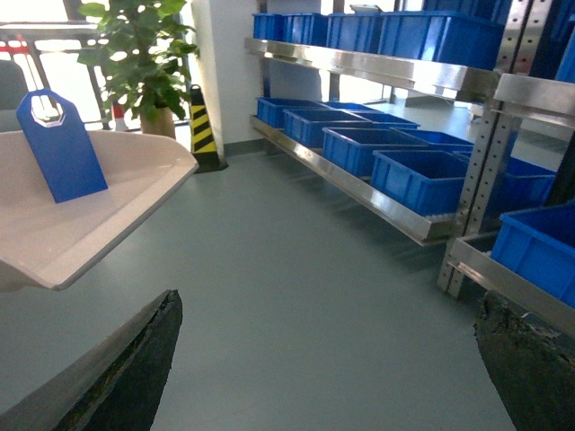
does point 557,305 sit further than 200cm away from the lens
No.
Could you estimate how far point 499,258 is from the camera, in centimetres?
116.5cm.
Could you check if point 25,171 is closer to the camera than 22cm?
No.
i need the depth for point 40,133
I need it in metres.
0.294m.
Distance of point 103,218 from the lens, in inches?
11.3in.
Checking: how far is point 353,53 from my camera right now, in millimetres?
1530mm.
